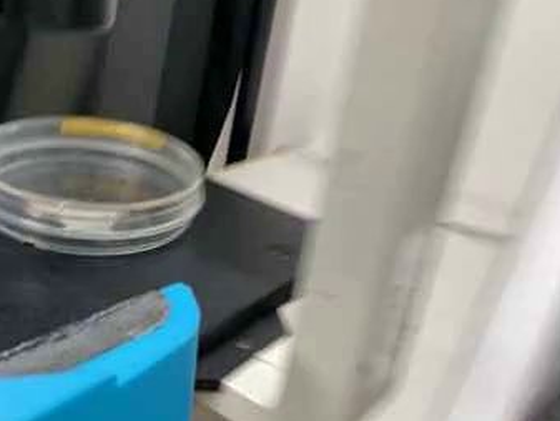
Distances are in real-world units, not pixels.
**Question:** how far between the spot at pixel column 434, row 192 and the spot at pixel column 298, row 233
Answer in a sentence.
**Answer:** distance from the spot at pixel column 434, row 192 to the spot at pixel column 298, row 233 is roughly 10.6 cm

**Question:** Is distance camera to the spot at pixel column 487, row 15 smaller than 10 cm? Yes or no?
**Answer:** No

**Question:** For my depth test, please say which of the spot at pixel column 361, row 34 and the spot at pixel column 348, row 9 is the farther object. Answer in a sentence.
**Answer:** When the spot at pixel column 361, row 34 and the spot at pixel column 348, row 9 are compared by camera distance, the farther is the spot at pixel column 348, row 9.

